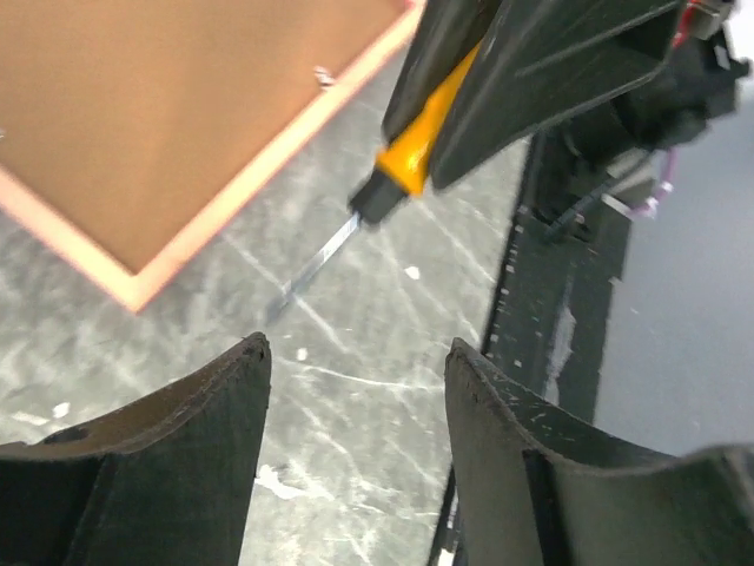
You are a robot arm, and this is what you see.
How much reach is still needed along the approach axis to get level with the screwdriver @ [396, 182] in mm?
35
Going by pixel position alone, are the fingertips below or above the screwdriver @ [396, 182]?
below
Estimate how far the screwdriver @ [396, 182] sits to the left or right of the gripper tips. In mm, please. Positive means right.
11
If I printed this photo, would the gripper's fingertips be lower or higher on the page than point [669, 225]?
lower
